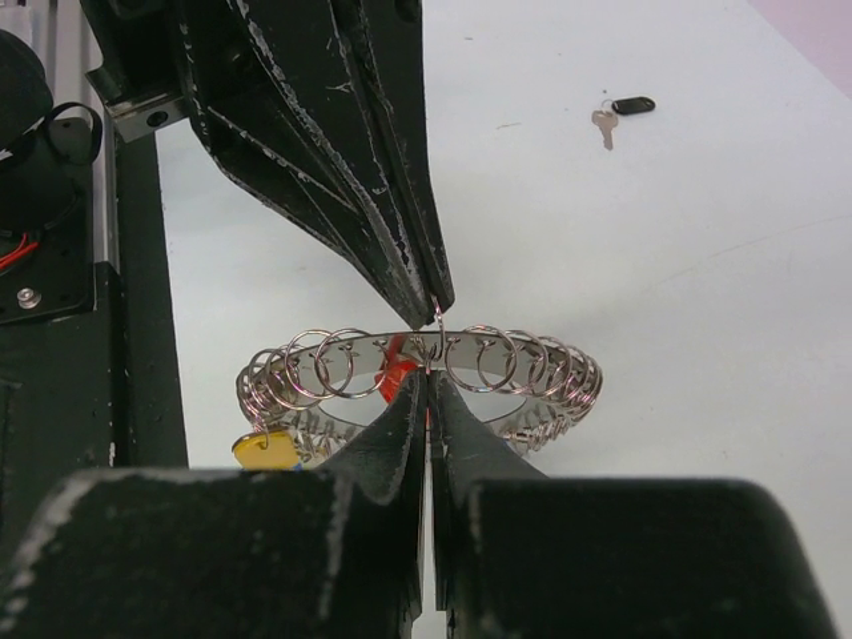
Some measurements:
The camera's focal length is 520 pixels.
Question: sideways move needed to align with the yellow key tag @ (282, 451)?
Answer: Left: 5.1 cm

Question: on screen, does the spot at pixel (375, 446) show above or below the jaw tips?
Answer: Below

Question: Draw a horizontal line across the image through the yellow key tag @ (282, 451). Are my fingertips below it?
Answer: No

